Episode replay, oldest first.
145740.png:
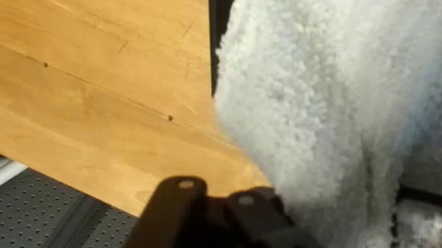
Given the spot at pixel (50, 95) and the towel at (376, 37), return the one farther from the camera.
spot at pixel (50, 95)
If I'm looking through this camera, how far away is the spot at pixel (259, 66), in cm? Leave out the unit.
13.4
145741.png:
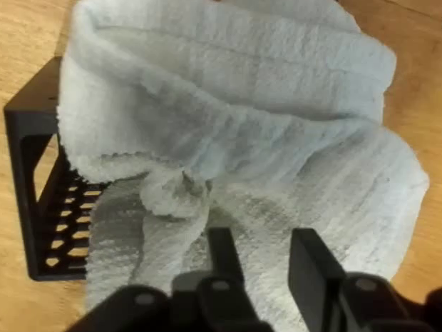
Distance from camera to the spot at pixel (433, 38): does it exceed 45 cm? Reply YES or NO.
NO
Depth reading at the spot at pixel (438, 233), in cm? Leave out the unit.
40.4
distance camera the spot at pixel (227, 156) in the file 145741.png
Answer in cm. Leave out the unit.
18.6
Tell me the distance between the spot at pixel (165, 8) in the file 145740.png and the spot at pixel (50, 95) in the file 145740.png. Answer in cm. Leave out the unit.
17.7
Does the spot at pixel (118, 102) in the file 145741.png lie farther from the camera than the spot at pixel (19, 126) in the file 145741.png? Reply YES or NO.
NO
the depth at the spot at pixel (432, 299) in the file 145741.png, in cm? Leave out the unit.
12.6
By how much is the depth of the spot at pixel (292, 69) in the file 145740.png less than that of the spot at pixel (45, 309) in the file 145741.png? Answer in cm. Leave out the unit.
25.0
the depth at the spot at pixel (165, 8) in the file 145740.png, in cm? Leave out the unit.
37.8
